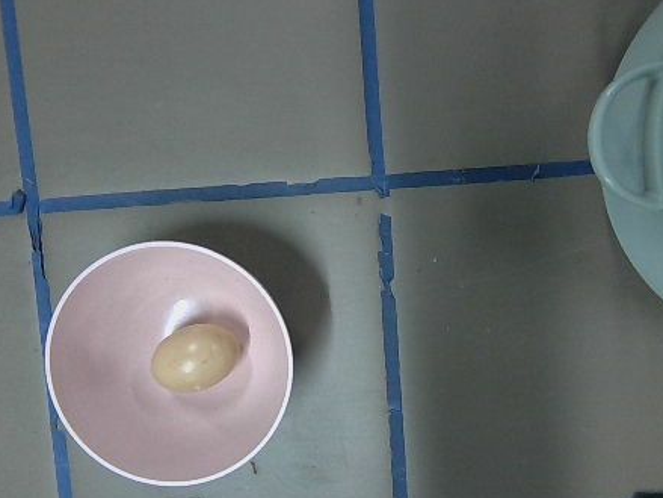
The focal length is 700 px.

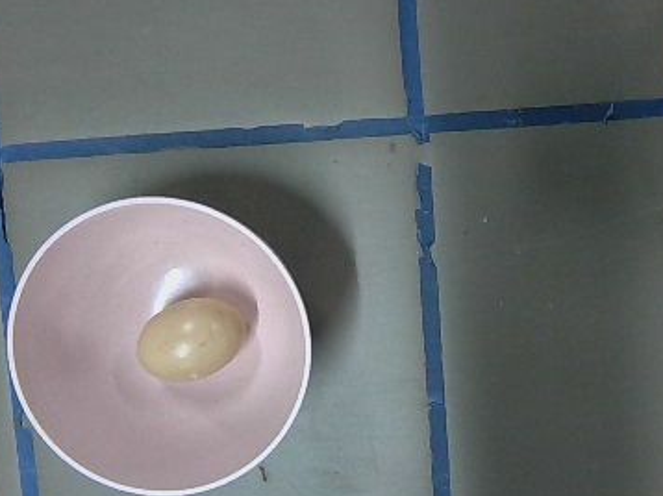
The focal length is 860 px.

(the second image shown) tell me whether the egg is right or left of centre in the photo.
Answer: left
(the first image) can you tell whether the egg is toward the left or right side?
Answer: left
